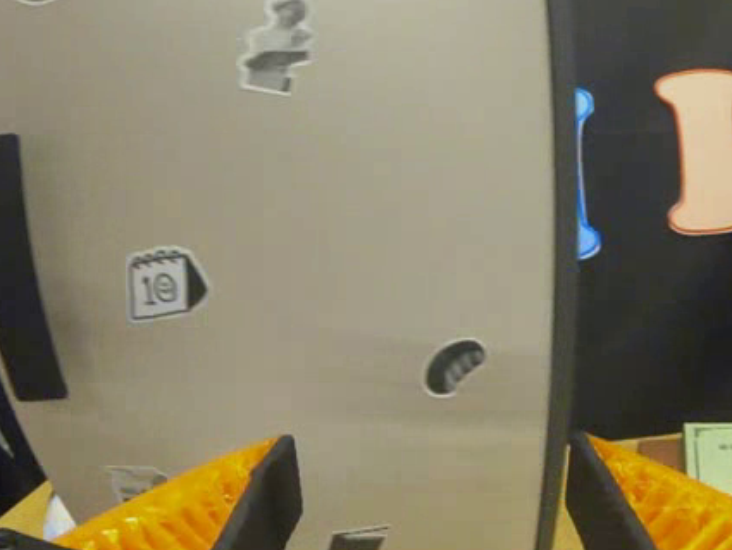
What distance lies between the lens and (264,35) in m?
0.27

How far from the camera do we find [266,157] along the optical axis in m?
0.29

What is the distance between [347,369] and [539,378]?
153mm

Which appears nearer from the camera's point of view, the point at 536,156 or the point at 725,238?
the point at 536,156

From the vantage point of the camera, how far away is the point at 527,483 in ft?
1.41

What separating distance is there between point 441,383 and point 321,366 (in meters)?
0.09

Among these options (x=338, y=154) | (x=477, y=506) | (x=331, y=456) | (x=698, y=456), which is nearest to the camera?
(x=338, y=154)

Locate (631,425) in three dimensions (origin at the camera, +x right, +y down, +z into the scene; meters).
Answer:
(0.475, 0.327, 0.901)

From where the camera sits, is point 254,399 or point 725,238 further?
point 725,238

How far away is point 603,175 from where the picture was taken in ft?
2.63

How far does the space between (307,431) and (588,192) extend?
25.99 inches

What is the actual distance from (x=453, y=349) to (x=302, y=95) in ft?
0.68

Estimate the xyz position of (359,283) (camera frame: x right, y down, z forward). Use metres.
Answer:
(-0.004, 0.006, 0.327)

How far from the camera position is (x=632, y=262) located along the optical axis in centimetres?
83.3

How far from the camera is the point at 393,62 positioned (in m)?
0.30

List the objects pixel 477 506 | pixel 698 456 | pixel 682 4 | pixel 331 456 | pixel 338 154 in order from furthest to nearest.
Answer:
pixel 682 4 > pixel 698 456 > pixel 477 506 > pixel 331 456 > pixel 338 154

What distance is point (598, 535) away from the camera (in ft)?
0.38

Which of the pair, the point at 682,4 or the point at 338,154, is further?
the point at 682,4

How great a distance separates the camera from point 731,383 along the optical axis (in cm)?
84.7

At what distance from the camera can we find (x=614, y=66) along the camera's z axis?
761 mm

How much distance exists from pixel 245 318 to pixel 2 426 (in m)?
0.89

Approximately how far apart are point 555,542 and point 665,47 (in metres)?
0.89

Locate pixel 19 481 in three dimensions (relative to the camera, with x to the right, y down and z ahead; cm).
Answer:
(-70.7, 49.0, 88.7)
